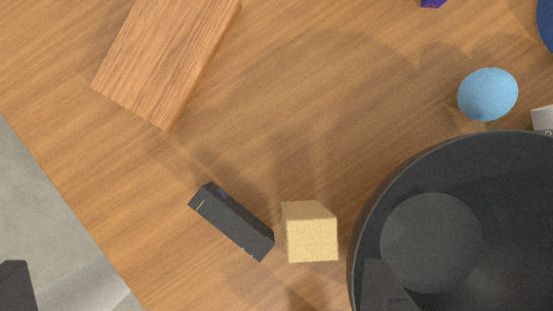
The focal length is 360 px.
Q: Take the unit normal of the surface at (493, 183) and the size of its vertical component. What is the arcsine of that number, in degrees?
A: 39°.
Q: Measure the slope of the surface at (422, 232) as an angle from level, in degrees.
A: 0°.
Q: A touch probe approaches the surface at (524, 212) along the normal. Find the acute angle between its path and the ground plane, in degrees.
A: 37°.
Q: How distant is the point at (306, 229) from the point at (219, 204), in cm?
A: 7 centimeters.
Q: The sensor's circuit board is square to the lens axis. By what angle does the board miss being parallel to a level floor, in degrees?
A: 2°.
